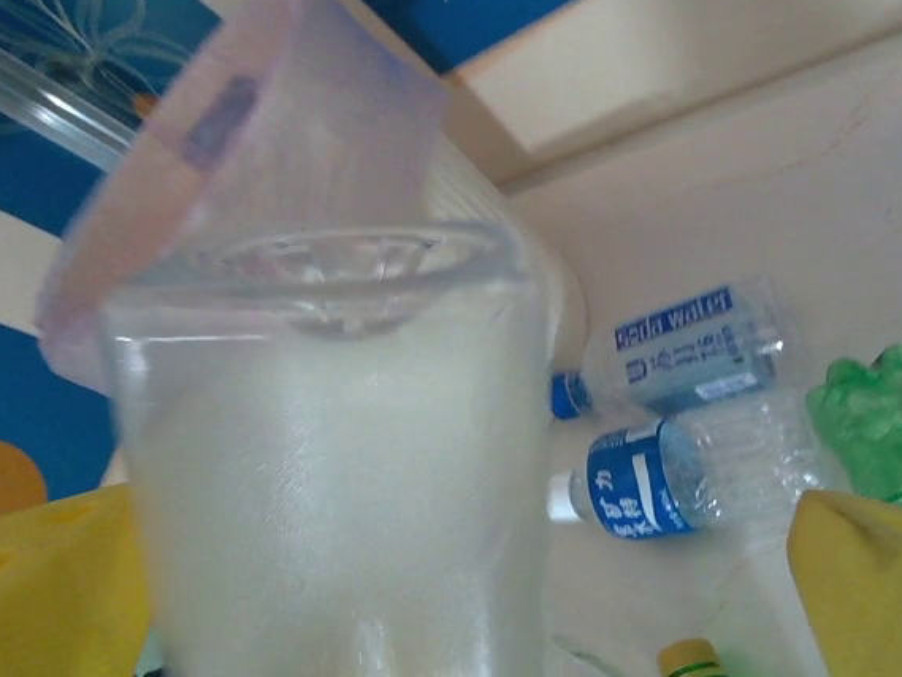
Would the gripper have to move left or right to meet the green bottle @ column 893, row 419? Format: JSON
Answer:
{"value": "right"}
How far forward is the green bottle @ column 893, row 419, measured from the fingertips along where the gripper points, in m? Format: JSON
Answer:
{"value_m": 0.154}
